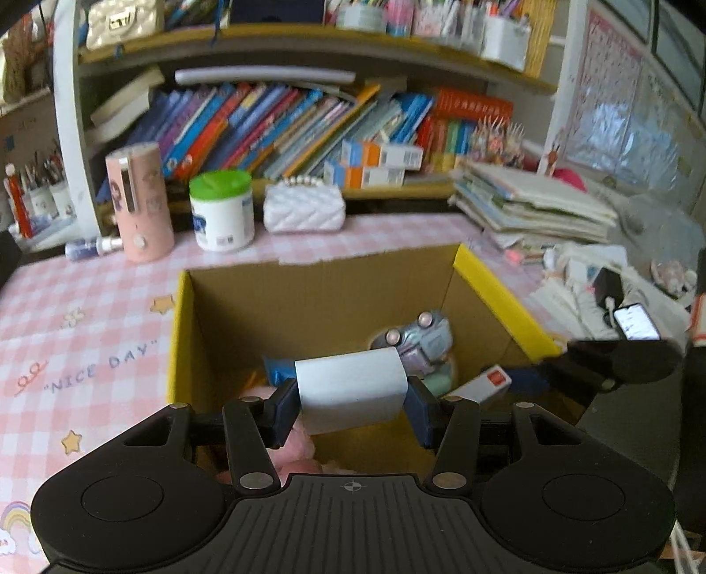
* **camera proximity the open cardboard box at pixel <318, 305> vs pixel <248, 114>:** The open cardboard box at pixel <318, 305>.
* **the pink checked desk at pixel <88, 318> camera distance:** 0.321 meters.
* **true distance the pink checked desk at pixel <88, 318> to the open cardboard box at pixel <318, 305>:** 0.312 meters.
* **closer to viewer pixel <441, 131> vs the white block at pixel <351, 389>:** The white block at pixel <351, 389>.
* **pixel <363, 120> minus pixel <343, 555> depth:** 0.516 meters.
